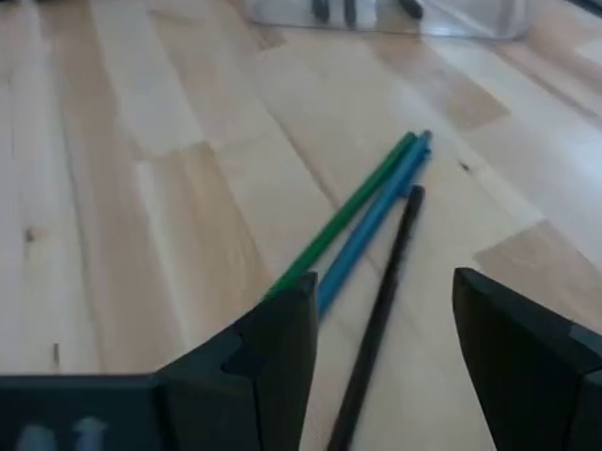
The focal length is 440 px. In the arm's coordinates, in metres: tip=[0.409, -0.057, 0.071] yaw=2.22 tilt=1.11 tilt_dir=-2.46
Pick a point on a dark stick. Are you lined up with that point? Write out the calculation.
Dark stick: at (364, 364)
Spot straight below the gripper: (384, 402)
Gap right in the image ≈ -0.007 m
Gap up in the image ≈ 0.014 m
Image right, in the arm's axes = (cos(yaw), sin(yaw)) = (cos(2.22), sin(2.22)) = (-0.605, 0.797)
Image up, in the arm's axes = (-sin(yaw), cos(yaw)) = (-0.797, -0.605)
Move = gap right · image right + gap up · image up = -0.007 · (-0.605, 0.797) + 0.014 · (-0.797, -0.605) = (-0.007, -0.014) m
Target = tip + move = (0.409, -0.057) + (-0.007, -0.014) = (0.402, -0.071) m
Length of the move = √((-0.007)² + (-0.014)²) = 0.016 m
Lined up (within 0.02 m)? 0.016 < 0.02, so yes
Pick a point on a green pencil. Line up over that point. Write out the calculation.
Green pencil: at (373, 182)
Spot straight below the gripper: (384, 402)
Gap right in the image ≈ 0.002 m
Gap up in the image ≈ 0.113 m
Image right, in the arm's axes = (cos(yaw), sin(yaw)) = (cos(2.22), sin(2.22)) = (-0.605, 0.797)
Image up, in the arm's axes = (-sin(yaw), cos(yaw)) = (-0.797, -0.605)
Move = gap right · image right + gap up · image up = 0.002 · (-0.605, 0.797) + 0.113 · (-0.797, -0.605) = (-0.091, -0.067) m
Target = tip + move = (0.409, -0.057) + (-0.091, -0.067) = (0.318, -0.124) m
Length of the move = √((-0.091)² + (-0.067)²) = 0.113 m
Lined up before moving (within 0.02 m)? 0.113 ≥ 0.02, so no
